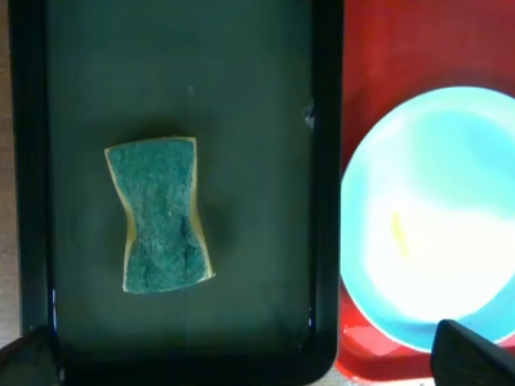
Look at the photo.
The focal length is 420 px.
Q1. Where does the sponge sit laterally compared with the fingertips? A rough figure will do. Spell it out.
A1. left by five centimetres

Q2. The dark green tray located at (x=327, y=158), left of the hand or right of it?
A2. right

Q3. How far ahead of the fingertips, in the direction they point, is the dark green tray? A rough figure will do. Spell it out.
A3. nineteen centimetres

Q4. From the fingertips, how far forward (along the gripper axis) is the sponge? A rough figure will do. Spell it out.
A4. fifteen centimetres

